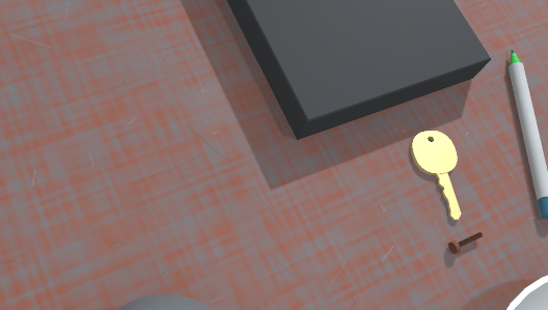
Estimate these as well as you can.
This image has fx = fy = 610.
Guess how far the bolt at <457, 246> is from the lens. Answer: 340 millimeters
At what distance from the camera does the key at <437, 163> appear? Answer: 363 millimeters
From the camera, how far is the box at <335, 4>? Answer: 367 millimeters
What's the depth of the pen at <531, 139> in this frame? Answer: 379 millimeters
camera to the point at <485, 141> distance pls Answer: 381 millimeters
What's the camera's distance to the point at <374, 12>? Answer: 371 millimeters
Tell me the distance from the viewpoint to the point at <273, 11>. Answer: 355 millimeters
